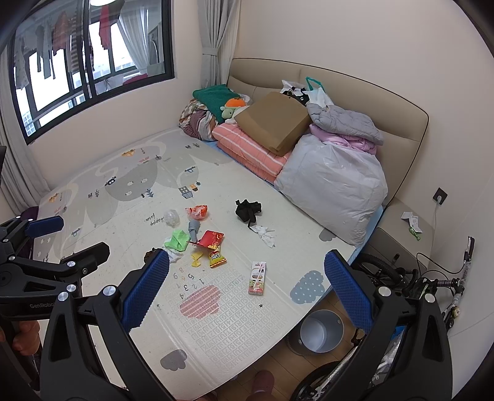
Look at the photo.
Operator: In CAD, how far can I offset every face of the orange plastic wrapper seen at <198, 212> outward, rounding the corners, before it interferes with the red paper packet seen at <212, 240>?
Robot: 7.0 cm
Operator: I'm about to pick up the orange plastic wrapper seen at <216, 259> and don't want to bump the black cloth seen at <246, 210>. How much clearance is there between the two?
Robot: 16.2 cm
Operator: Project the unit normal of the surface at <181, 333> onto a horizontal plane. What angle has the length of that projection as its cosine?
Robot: 90°
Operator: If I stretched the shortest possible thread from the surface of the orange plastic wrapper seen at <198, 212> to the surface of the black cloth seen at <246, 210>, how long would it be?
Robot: 13.1 cm
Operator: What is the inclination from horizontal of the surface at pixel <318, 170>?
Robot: 65°
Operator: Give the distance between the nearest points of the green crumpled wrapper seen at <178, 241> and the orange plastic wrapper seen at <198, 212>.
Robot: 8.1 cm
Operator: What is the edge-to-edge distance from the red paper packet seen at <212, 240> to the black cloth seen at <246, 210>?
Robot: 10.8 cm
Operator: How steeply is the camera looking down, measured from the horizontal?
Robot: 45°
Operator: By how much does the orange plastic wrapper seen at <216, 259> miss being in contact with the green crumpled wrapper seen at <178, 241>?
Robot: 11.1 cm
